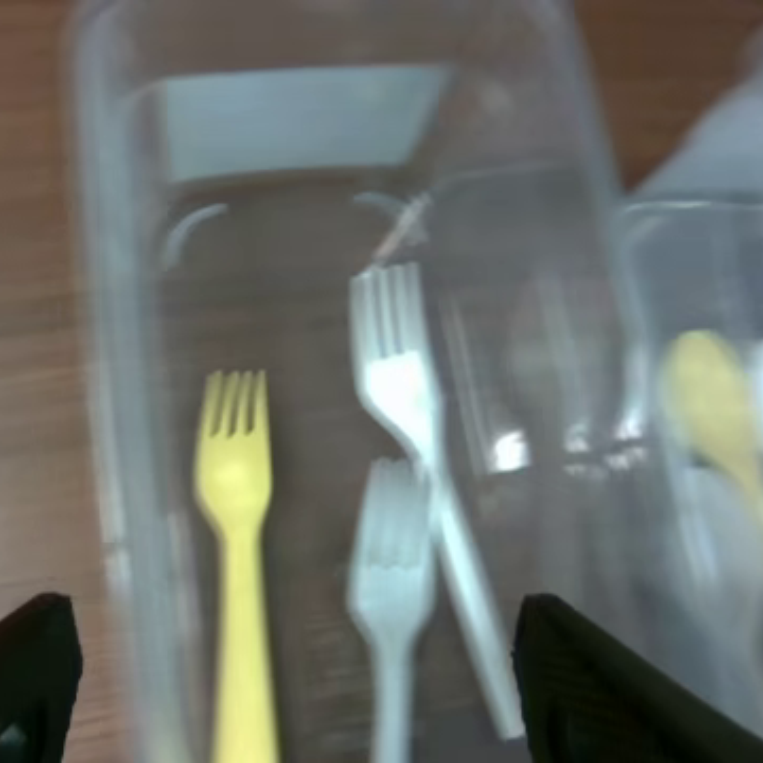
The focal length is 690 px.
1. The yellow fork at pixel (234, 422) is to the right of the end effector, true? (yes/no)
no
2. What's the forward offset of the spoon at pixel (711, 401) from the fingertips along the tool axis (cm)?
16.0 centimetres
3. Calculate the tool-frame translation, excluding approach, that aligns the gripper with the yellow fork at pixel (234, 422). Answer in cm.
2.4 centimetres to the left and 4.9 centimetres down
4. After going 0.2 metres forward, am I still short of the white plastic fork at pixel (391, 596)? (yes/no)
no
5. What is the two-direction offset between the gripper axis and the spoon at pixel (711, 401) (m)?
0.155 metres to the right and 0.048 metres down
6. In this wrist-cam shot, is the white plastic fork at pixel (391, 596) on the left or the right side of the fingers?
right
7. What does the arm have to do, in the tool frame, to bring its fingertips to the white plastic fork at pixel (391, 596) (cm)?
3.1 centimetres to the right, 10.2 centimetres down and 11.5 centimetres forward
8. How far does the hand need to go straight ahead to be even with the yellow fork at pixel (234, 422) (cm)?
14.4 centimetres
